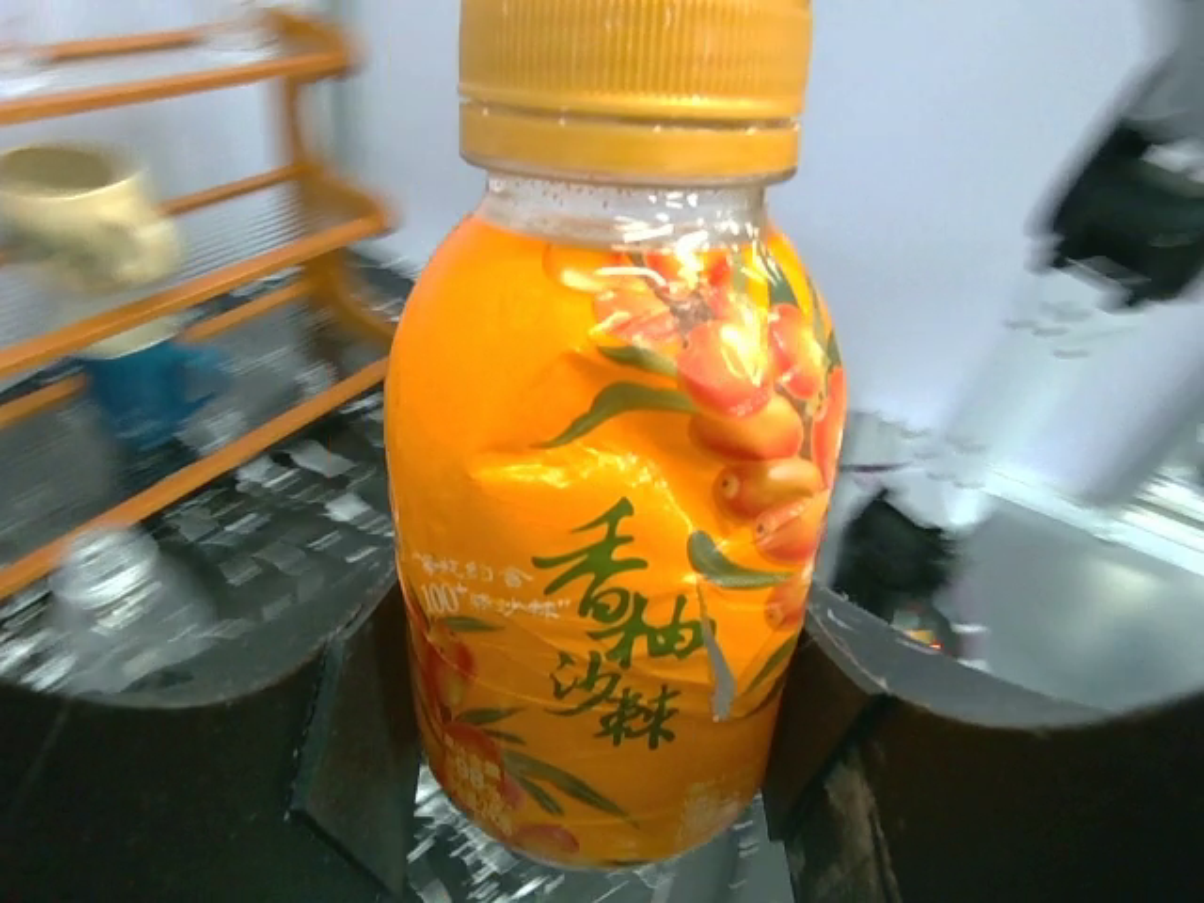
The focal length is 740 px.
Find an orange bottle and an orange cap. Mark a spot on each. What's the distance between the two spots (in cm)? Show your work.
Orange bottle: pixel (616, 386), depth ≈ 7.7 cm
Orange cap: pixel (625, 89), depth ≈ 7.0 cm
Gap in the image plane ≈ 2.8 cm
Depth gap = 7.7 - 7.0 = 0.7 cm
Straight-line distance = √(gap in the image plane² + depth gap²) = √(2.8² + 0.7²) = 2.9 cm
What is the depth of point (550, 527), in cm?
8.1
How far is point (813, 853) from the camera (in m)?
0.095
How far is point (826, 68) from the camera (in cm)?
68.4
